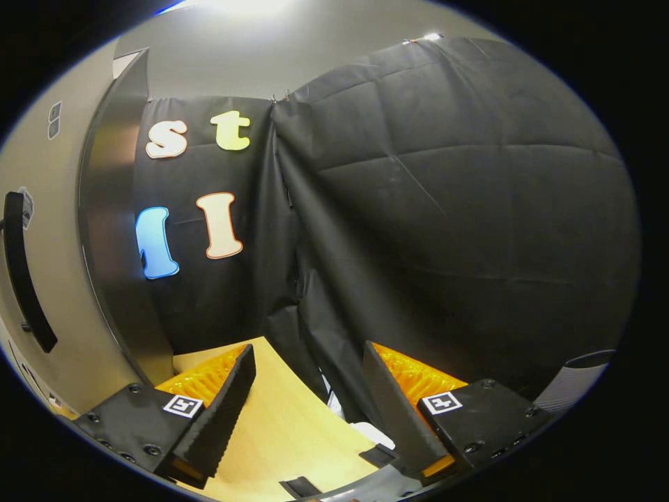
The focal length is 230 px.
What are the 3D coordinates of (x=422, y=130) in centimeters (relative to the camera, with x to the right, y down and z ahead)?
(24.0, -35.3, 46.6)

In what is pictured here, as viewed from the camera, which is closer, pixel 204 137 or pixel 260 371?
pixel 260 371

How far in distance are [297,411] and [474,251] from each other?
62.3 cm

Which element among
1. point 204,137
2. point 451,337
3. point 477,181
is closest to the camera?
point 477,181

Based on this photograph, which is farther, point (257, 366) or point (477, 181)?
point (257, 366)

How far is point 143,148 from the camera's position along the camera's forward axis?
0.56m

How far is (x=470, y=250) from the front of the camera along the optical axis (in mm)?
458

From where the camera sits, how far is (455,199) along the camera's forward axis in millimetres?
459

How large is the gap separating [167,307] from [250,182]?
722 millimetres

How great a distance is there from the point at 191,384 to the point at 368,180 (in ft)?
2.11

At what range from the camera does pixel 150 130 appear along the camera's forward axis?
55.9cm

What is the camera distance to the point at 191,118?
0.69m

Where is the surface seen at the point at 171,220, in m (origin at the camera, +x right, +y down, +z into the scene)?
(-0.629, -0.141, 0.692)

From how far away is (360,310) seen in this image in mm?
729

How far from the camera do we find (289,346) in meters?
0.97

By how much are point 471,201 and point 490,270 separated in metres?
0.18

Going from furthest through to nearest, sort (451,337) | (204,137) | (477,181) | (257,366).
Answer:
(204,137)
(257,366)
(451,337)
(477,181)

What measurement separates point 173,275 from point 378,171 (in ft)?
2.77

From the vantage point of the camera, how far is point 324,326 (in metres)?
0.90

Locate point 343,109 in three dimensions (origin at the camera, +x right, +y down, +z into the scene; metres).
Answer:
(0.050, -0.552, 0.625)

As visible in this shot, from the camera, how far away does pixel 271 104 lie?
0.95 m

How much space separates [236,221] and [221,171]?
266 millimetres

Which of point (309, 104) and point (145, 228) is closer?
point (145, 228)
